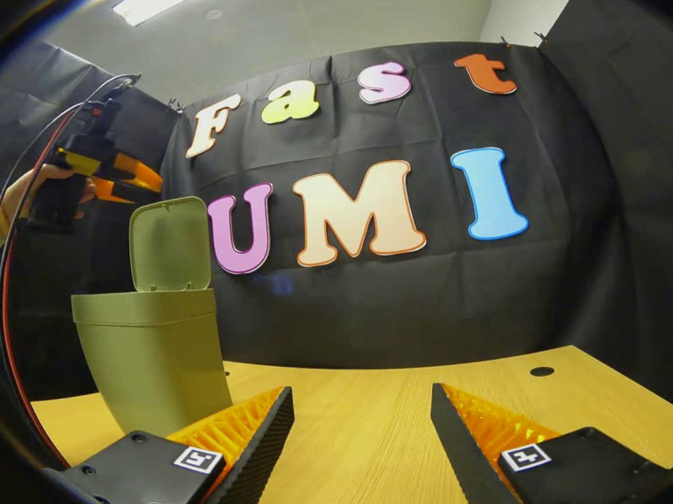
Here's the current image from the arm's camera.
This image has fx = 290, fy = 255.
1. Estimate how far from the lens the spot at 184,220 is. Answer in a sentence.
I'd say 499 mm.
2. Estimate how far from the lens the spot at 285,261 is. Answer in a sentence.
I'd say 887 mm.
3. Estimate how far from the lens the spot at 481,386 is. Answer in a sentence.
I'd say 487 mm.
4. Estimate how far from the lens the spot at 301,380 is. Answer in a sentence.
I'd say 701 mm.
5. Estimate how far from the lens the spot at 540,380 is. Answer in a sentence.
I'd say 425 mm.
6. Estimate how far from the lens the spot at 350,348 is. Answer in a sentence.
I'd say 789 mm.
